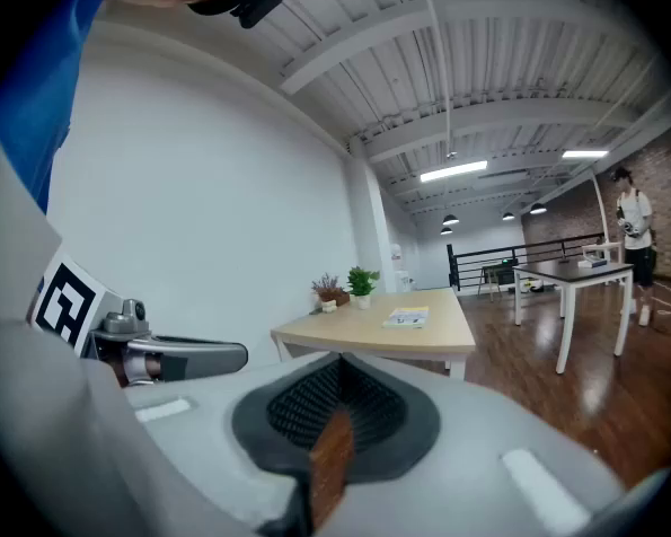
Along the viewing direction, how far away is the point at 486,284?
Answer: ~2977 mm.
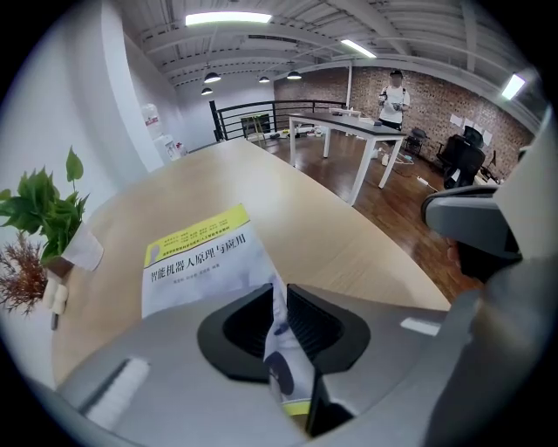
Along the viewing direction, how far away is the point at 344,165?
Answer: ~1956 mm.
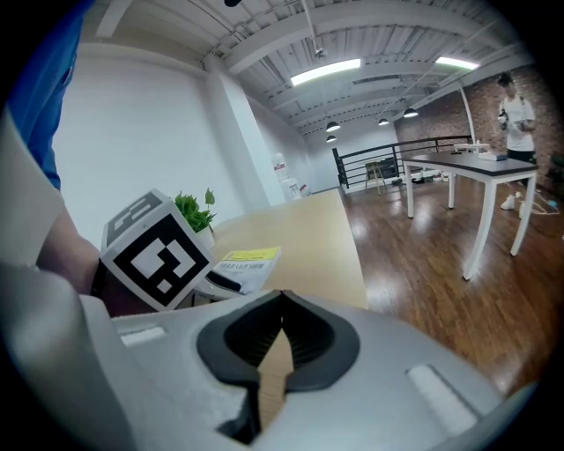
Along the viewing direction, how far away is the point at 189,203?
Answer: ~467 mm.
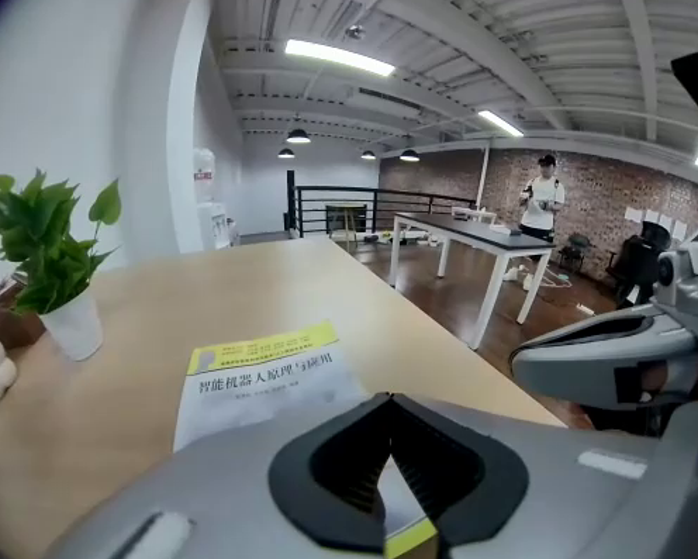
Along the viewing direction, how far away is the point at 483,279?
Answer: ~2413 mm.
